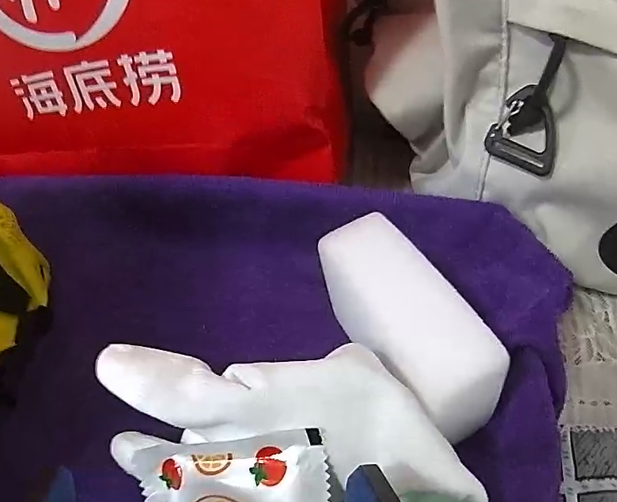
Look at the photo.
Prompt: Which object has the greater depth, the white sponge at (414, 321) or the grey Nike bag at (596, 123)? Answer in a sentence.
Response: The grey Nike bag is deeper.

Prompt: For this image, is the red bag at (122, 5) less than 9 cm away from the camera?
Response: no

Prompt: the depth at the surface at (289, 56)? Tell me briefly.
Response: 19.9 cm.

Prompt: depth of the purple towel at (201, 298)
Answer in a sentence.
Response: Its depth is about 22.6 cm.

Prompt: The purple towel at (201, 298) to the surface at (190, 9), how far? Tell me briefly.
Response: Looks like 13.2 cm.

